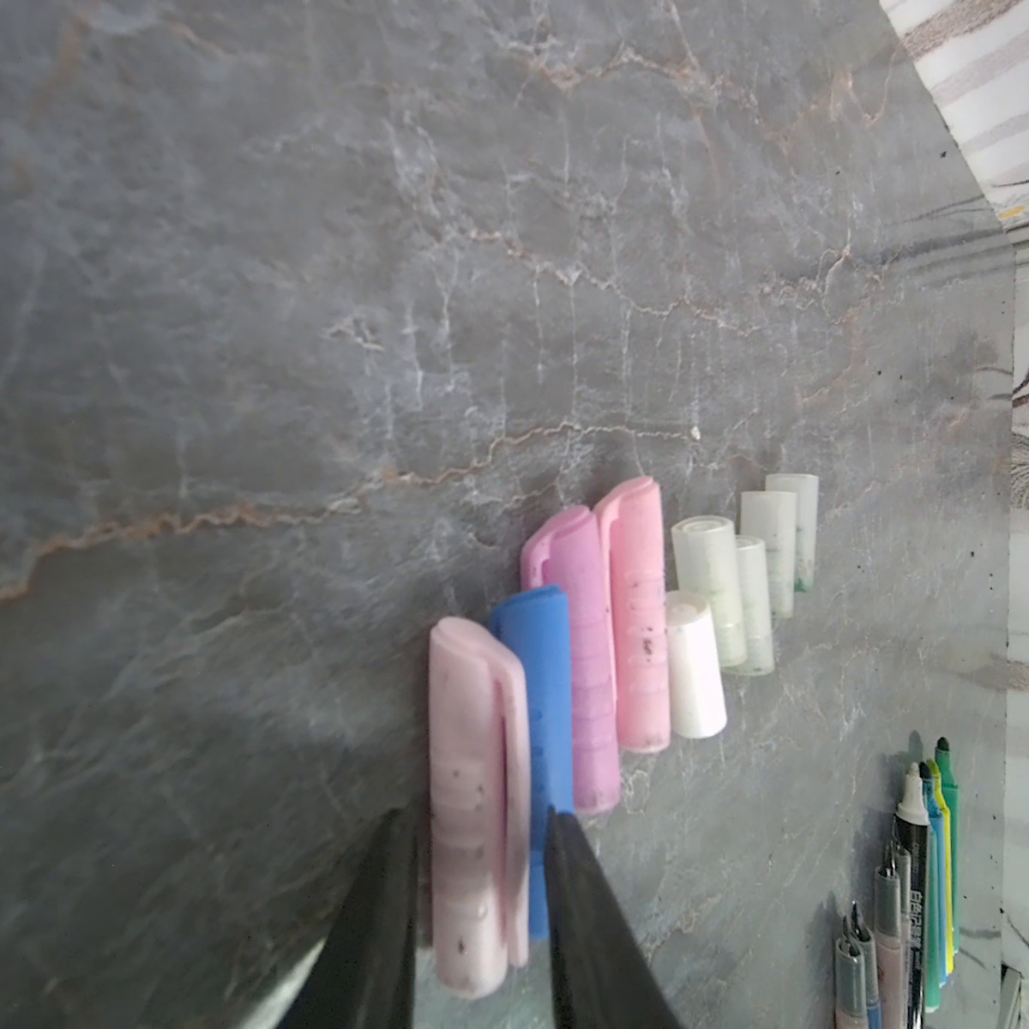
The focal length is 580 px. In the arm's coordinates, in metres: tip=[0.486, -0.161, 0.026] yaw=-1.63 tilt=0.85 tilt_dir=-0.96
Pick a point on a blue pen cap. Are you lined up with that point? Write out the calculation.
Blue pen cap: pixel (532, 616)
Where the gripper would land, going straight down: (479, 840)
Gap right in the picture ≈ 0.010 m
Gap up in the picture ≈ 0.033 m
Picture right, in the arm's axes = (cos(yaw), sin(yaw)) = (cos(-1.63), sin(-1.63)) = (-0.059, -0.998)
Picture up, in the arm's axes = (-sin(yaw), cos(yaw)) = (0.998, -0.059)
Move = gap right × picture right + gap up × picture up = 0.010 × (-0.059, -0.998) + 0.033 × (0.998, -0.059) = (0.032, -0.012) m
New position = tip + move = (0.486, -0.161) + (0.032, -0.012) = (0.518, -0.173) m
Length of the move = √(0.032² + (-0.012)²) = 0.034 m
Lined up (within 0.02 m)? 0.034 ≥ 0.02, so no
